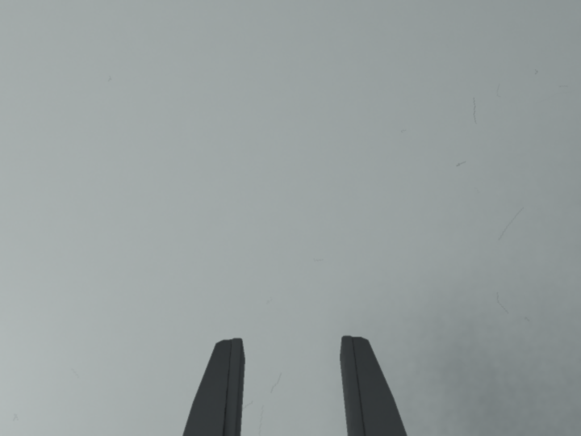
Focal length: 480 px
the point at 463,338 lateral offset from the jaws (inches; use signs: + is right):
3.0
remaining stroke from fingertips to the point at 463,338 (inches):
2.2
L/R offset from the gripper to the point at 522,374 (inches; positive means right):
4.0
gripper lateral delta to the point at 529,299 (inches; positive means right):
4.3
